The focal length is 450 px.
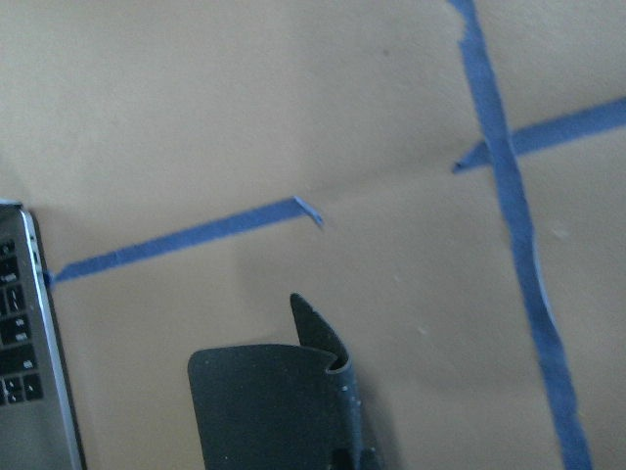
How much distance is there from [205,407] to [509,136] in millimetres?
186

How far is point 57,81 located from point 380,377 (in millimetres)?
261

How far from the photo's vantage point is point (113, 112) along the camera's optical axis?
0.861 feet

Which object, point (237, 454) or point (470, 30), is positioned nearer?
point (470, 30)

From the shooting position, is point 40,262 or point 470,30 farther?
point 40,262

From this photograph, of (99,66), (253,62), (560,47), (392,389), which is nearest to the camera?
(560,47)

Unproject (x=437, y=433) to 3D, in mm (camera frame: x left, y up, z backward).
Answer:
(-52, -84, -190)

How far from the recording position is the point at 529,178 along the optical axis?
0.570 ft

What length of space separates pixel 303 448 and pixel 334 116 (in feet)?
0.490

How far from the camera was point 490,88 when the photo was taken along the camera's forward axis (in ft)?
0.587

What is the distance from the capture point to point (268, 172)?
220mm

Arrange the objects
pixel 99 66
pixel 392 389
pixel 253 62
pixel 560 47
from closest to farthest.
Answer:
pixel 560 47 < pixel 392 389 < pixel 253 62 < pixel 99 66

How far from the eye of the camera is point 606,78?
16.3 cm

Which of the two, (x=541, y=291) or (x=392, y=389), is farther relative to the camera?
(x=392, y=389)

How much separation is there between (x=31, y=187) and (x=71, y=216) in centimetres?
4.3

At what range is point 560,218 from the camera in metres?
0.170

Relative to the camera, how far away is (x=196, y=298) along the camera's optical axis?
236 mm

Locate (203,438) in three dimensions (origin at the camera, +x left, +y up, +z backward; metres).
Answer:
(0.055, -0.102, -0.226)

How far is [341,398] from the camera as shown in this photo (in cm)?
17.4

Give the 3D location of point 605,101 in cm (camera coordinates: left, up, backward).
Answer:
(-10.6, 4.8, -16.3)

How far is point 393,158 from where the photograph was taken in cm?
19.5

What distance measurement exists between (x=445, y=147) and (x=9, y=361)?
29.7 cm

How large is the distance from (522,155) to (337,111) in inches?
3.16
